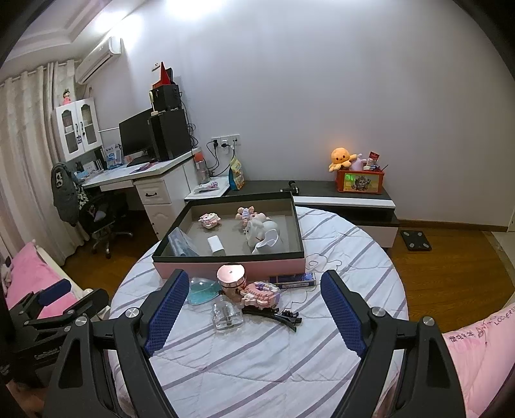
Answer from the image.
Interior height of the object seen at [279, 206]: 5.0 cm
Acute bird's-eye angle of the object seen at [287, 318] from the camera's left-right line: 27°
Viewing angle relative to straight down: 61°
